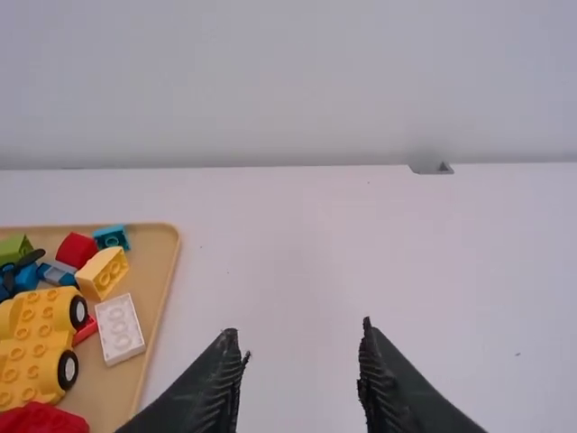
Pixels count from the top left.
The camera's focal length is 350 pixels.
<question>Turning the photo 90 degrees so its left edge becomes the bottom, would the yellow car be below or above the gripper?
(1) below (2) above</question>
<answer>(1)</answer>
<question>Scanning this image right to left, as in Arabic, would you reach the yellow car before or after the centre?
(1) before (2) after</question>
<answer>(2)</answer>
